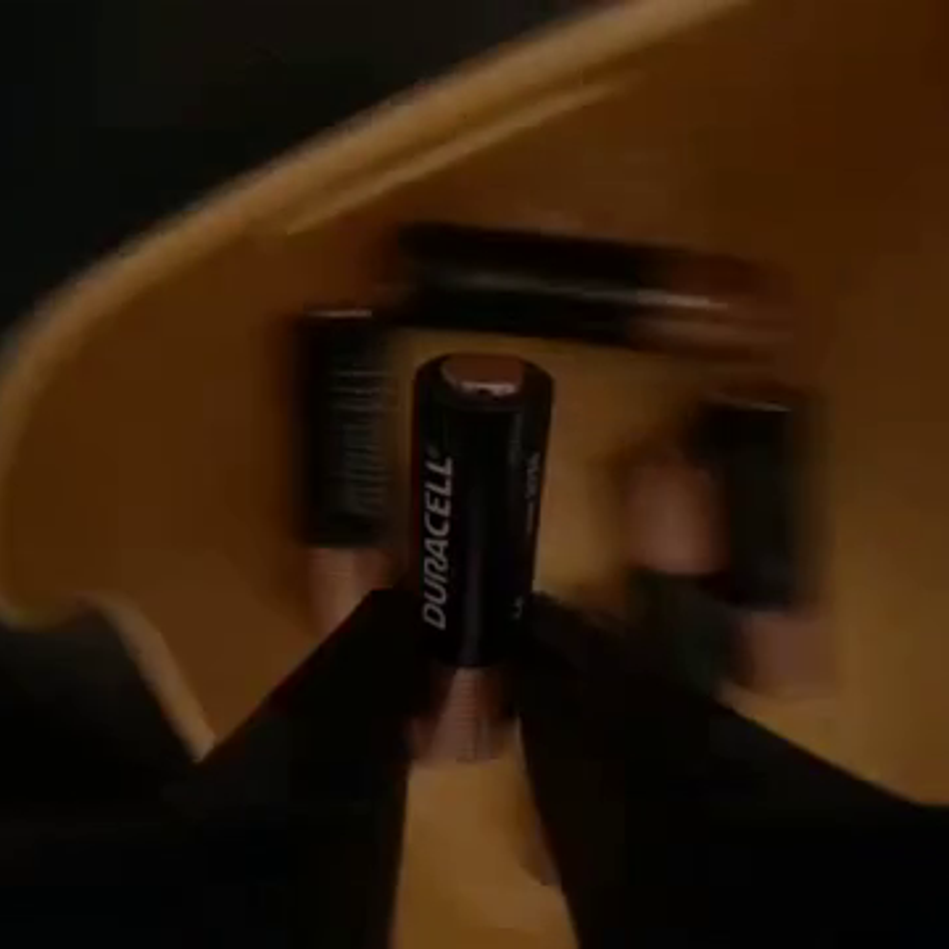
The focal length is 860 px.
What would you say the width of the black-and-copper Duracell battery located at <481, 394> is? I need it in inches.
0.5
